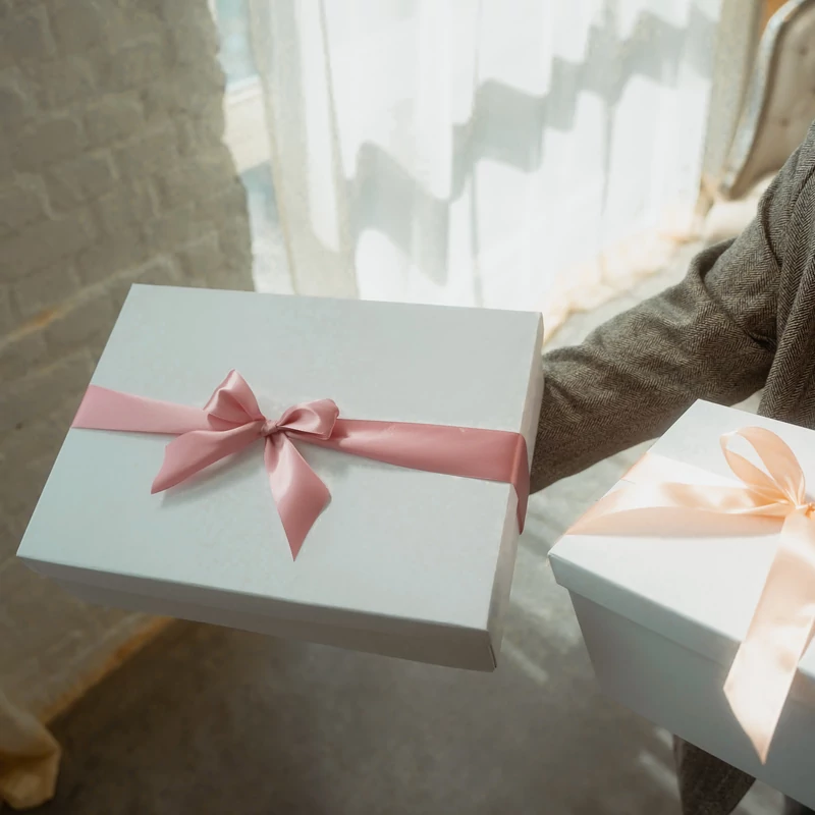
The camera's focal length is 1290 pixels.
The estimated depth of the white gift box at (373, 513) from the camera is 89.4 cm.
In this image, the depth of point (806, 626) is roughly 76.5 cm.
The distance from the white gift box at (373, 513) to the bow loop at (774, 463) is 27.1 cm.
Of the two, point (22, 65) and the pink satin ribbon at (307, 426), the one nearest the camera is the pink satin ribbon at (307, 426).
